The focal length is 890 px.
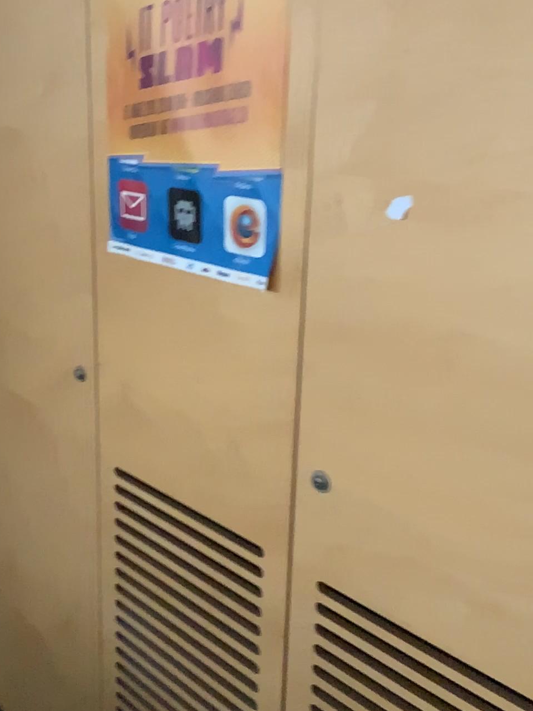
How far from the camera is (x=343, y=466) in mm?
1272

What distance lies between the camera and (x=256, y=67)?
49.1 inches

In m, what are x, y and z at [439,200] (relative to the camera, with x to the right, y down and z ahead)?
(0.21, -0.19, 1.07)

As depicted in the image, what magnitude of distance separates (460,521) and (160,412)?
0.62 meters

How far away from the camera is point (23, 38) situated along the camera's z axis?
1666 mm

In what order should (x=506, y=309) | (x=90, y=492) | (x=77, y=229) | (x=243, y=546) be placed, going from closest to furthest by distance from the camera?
(x=506, y=309), (x=243, y=546), (x=77, y=229), (x=90, y=492)

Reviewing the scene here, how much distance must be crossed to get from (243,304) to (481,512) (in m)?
0.47

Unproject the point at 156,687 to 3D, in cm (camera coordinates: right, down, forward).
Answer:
(-22, 66, 177)

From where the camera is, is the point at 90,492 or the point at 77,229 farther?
the point at 90,492

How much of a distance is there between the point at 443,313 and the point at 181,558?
0.76m

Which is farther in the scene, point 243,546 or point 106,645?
point 106,645

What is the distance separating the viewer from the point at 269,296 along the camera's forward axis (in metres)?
1.32

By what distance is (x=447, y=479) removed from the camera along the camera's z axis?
1.14m

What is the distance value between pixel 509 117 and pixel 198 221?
22.1 inches

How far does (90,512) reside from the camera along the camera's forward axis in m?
1.81

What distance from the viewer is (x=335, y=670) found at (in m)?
1.37

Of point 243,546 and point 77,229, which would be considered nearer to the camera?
point 243,546

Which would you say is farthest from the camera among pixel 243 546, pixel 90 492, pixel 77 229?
pixel 90 492

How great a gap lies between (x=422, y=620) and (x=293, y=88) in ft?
2.44

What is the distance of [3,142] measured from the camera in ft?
5.89

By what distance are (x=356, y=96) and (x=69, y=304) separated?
2.60ft

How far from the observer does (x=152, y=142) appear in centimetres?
144

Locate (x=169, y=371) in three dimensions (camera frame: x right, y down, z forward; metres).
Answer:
(-0.17, 0.03, 1.53)
